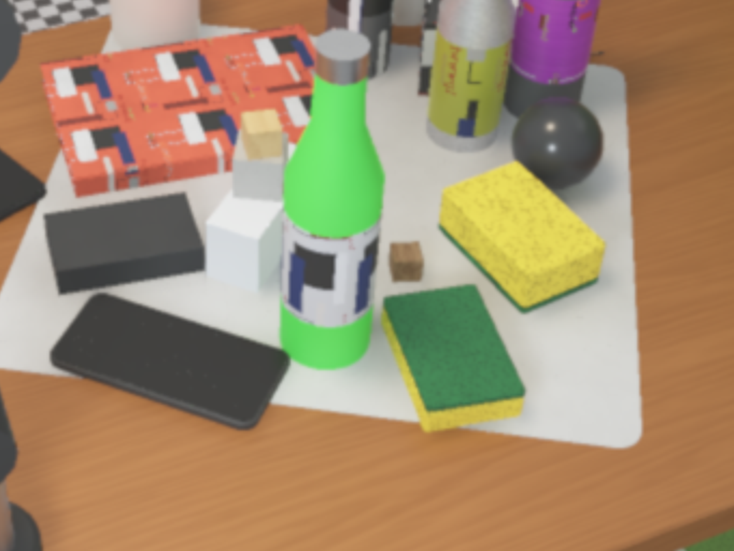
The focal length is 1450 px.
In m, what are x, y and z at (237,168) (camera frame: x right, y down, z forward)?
(-0.086, -0.071, 0.954)

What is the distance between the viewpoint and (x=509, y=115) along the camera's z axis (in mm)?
1142

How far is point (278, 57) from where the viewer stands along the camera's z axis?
3.773 feet

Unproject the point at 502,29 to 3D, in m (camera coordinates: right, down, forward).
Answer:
(0.096, -0.175, 1.033)

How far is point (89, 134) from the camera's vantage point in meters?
1.064

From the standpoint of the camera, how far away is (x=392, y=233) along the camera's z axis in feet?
3.385

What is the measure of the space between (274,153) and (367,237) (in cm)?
12.1

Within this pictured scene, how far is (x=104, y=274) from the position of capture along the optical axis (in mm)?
963

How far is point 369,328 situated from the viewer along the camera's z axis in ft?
3.058

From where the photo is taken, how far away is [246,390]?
90.4 cm

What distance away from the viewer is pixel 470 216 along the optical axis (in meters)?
0.994

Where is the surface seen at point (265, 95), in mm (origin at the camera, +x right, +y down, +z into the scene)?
(-78, -139, 1111)

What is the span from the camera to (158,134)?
1.069 m
